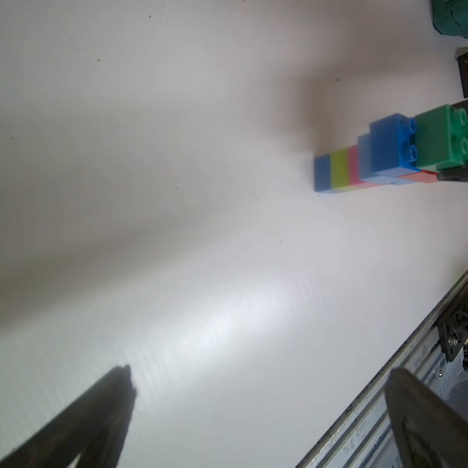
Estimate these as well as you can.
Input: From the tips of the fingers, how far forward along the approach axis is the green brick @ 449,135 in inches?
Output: About 4.0in
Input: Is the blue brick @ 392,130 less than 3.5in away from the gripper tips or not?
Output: Nope
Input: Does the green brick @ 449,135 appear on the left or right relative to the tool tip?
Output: Right
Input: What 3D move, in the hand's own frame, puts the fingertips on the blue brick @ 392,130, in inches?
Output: Right 3.5in, up 2.6in, forward 4.8in
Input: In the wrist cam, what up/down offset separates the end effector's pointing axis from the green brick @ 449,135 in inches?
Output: Up 2.6in
